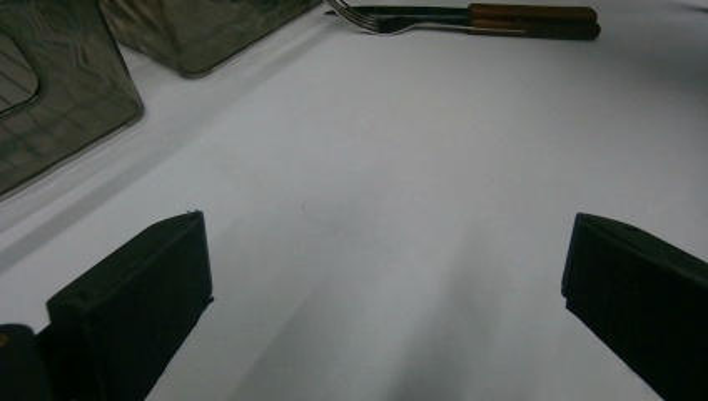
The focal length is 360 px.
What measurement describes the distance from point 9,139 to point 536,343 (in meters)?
0.210

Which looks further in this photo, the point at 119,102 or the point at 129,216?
the point at 119,102

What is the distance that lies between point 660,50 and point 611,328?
0.982ft

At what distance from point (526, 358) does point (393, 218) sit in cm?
7.1

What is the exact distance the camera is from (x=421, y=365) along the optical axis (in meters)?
0.120

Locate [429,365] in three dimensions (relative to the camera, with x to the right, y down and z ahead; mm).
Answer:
(25, 55, 121)

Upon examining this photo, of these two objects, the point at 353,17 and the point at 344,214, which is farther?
the point at 353,17

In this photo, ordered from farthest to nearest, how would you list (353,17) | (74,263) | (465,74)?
(353,17) > (465,74) > (74,263)

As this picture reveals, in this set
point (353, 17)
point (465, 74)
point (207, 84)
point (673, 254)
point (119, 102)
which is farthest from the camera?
point (353, 17)

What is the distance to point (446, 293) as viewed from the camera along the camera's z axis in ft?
0.448

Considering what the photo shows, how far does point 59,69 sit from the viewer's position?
140 millimetres

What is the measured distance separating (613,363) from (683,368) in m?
0.080

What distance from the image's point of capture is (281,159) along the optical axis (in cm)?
17.2

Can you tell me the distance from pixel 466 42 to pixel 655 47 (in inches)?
5.93

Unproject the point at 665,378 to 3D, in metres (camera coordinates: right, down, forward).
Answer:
(0.054, 0.031, 0.062)

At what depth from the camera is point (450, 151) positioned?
184 mm

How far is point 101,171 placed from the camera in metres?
0.159

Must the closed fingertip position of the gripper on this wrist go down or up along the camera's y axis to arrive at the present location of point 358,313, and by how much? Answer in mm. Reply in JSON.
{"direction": "down", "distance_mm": 33}

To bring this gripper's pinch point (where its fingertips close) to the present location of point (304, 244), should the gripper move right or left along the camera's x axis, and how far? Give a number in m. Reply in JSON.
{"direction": "left", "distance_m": 0.029}

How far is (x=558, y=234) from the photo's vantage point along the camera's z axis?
15.8 cm

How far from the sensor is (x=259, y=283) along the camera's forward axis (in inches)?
5.24

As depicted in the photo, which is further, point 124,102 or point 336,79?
point 336,79

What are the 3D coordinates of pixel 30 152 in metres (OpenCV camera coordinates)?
(-0.131, -0.019, 0.146)

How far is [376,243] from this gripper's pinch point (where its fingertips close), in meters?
0.036

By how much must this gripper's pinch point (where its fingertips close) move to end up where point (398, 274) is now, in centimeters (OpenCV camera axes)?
(0.7, 2.1, 2.6)

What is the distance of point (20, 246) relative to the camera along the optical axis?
0.440 feet

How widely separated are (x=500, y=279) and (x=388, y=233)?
0.156ft
